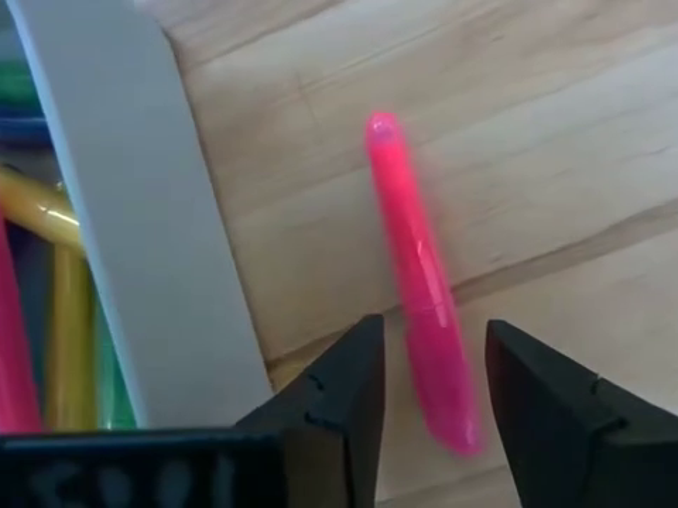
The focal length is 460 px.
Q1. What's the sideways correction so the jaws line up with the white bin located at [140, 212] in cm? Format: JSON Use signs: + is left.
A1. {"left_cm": 6.3}

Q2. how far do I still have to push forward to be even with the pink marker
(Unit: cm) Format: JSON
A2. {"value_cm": 0.7}

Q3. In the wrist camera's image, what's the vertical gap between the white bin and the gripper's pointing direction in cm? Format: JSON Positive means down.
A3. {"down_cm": -3.2}

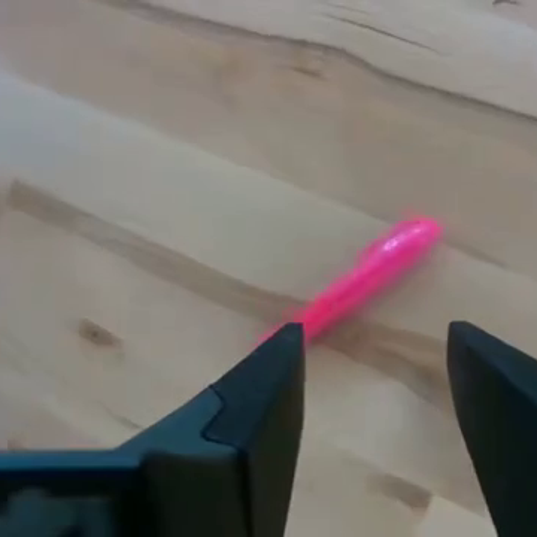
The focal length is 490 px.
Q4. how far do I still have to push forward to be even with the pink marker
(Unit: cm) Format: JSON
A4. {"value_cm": 7.5}

